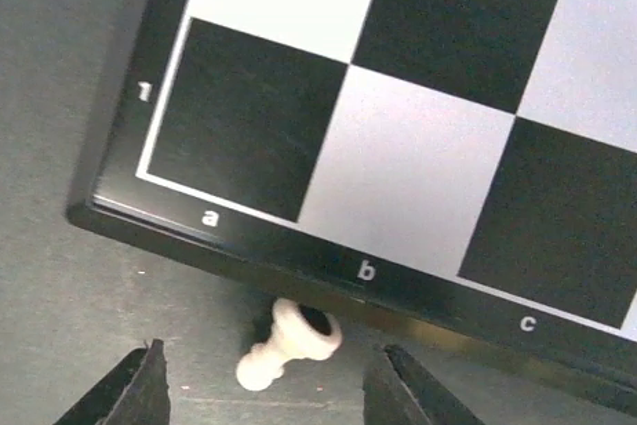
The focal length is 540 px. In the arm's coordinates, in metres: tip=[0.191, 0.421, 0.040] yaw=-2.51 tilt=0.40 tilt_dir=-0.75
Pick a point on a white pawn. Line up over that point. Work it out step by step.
White pawn: pixel (304, 331)
Spot straight below the gripper: (273, 339)
Offset right in the image: about 0.007 m
Offset up in the image: about 0.003 m
Image right, in the arm's axes = (cos(yaw), sin(yaw)) = (cos(-2.51), sin(-2.51)) = (-0.807, -0.590)
Image up, in the arm's axes = (-sin(yaw), cos(yaw)) = (0.590, -0.807)
Move = offset right * image right + offset up * image up = 0.007 * (-0.807, -0.590) + 0.003 * (0.590, -0.807) = (-0.004, -0.007) m
Goal = tip + move = (0.191, 0.421) + (-0.004, -0.007) = (0.187, 0.414) m
Distance to move = sqrt((-0.004)^2 + (-0.007)^2) = 0.008 m
Lined up already (within 0.02 m)? 0.008 < 0.02, so yes
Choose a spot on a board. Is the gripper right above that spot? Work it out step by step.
Board: pixel (408, 90)
Spot straight below the gripper: (273, 339)
Offset right in the image: about 0.026 m
Offset up in the image: about 0.051 m
Image right, in the arm's axes = (cos(yaw), sin(yaw)) = (cos(-2.51), sin(-2.51)) = (-0.807, -0.590)
Image up, in the arm's axes = (-sin(yaw), cos(yaw)) = (0.590, -0.807)
Move = offset right * image right + offset up * image up = 0.026 * (-0.807, -0.590) + 0.051 * (0.590, -0.807) = (0.009, -0.056) m
Goal = tip + move = (0.191, 0.421) + (0.009, -0.056) = (0.200, 0.365) m
Distance to move = sqrt(0.009^2 + (-0.056)^2) = 0.057 m
Lined up (within 0.02 m)? 0.057 >= 0.02, so no
